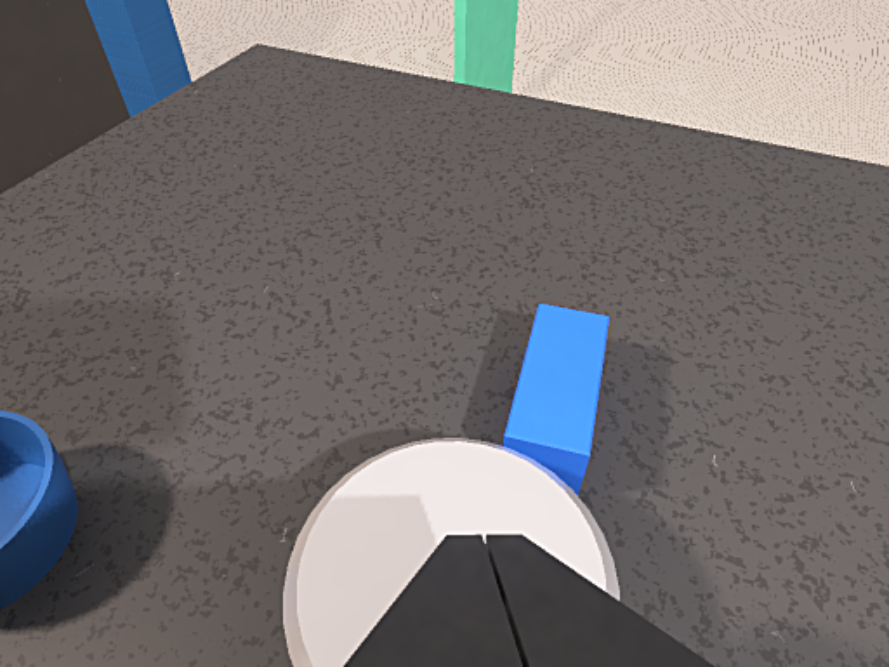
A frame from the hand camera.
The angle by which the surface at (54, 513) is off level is 83 degrees.
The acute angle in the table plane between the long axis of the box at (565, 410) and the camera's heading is 16 degrees.
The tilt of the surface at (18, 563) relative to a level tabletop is 83 degrees.
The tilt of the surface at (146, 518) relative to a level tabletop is 0 degrees.
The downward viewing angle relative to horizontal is 46 degrees.
